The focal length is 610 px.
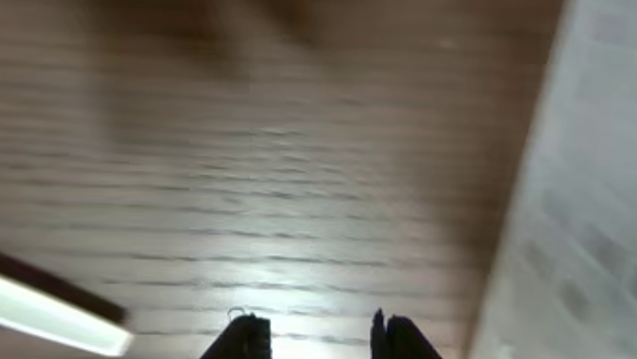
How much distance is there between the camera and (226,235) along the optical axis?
14.9 cm

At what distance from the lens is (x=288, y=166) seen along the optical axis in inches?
5.72

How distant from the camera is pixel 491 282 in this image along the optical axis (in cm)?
16.6

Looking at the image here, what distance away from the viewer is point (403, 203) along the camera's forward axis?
15.4 centimetres

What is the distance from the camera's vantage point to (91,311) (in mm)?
151

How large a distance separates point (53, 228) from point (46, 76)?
0.118 feet

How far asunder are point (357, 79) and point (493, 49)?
0.108 ft

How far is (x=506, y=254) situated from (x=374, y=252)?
0.117 ft

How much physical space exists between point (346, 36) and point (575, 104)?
0.190ft

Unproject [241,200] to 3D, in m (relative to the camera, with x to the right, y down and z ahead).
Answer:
(-0.018, 0.005, 0.147)

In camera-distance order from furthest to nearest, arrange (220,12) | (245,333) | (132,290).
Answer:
(132,290) > (220,12) > (245,333)

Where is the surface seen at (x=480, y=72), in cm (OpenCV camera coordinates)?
(3.8, -2.6, 14.4)

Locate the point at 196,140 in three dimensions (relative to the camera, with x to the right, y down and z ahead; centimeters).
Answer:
(-2.8, -0.9, 13.9)

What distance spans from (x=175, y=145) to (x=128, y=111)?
0.042ft

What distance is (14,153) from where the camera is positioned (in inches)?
5.28

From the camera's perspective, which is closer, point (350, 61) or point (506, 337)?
point (350, 61)

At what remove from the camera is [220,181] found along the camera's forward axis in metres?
0.144

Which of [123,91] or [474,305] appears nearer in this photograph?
[123,91]

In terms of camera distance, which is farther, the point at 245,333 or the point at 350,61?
the point at 350,61

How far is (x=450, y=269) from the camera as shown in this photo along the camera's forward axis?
0.534ft

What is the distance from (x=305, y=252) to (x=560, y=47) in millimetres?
80

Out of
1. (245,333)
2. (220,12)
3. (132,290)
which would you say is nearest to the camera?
(245,333)

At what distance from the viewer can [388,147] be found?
0.147m
